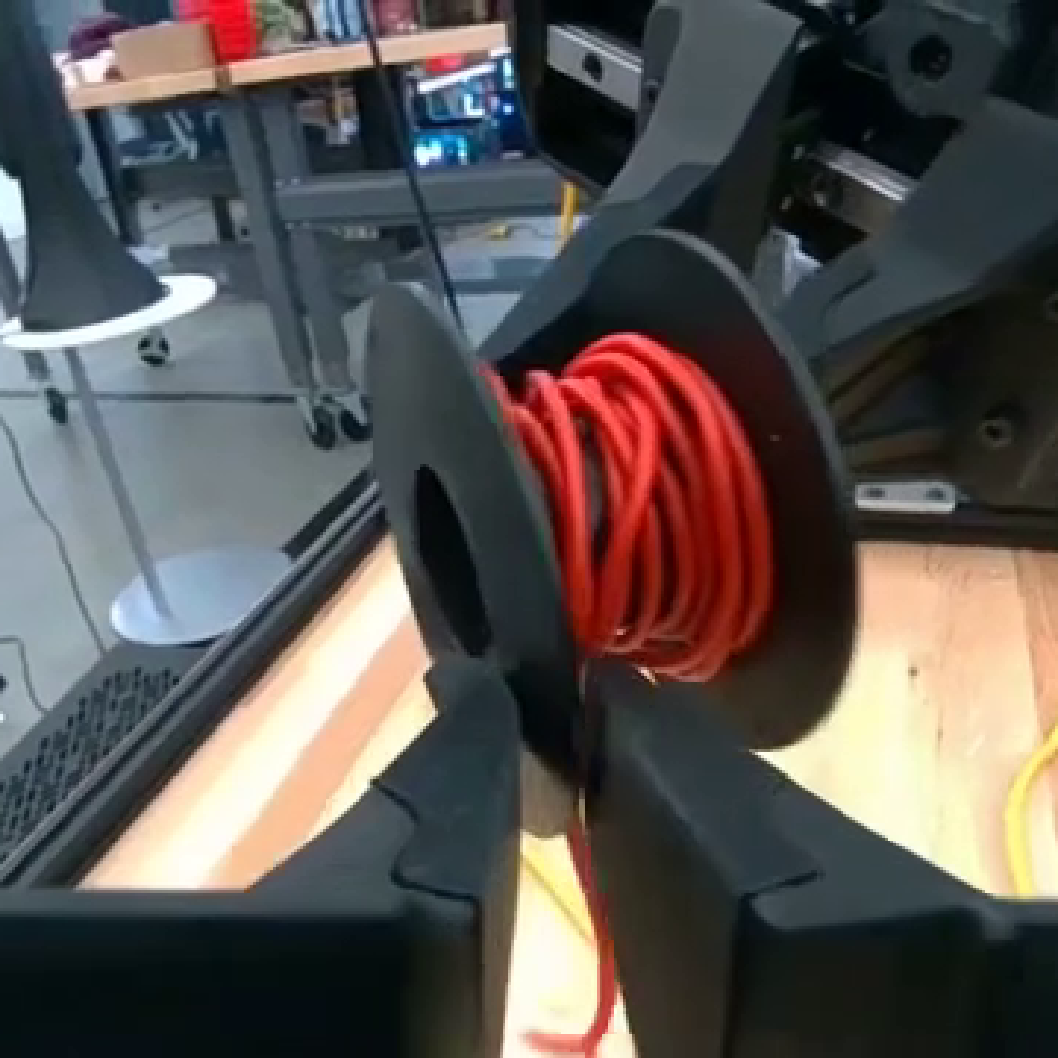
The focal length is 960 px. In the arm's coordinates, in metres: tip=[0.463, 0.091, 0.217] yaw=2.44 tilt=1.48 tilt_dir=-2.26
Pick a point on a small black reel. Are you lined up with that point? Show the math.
Small black reel: pixel (665, 292)
Spot straight below the gripper: (562, 704)
Error right in the image: about 0.021 m
Error up in the image: about 0.036 m
Image right, in the arm's axes = (cos(yaw), sin(yaw)) = (cos(2.44), sin(2.44)) = (-0.764, 0.645)
Image up, in the arm's axes = (-sin(yaw), cos(yaw)) = (-0.645, -0.764)
Move = error right * image right + error up * image up = 0.021 * (-0.764, 0.645) + 0.036 * (-0.645, -0.764) = (-0.039, -0.014) m
New position = tip + move = (0.463, 0.091) + (-0.039, -0.014) = (0.424, 0.077) m
Distance to move = sqrt((-0.039)^2 + (-0.014)^2) = 0.041 m
Lined up (within 0.02 m)? 0.041 >= 0.02, so no
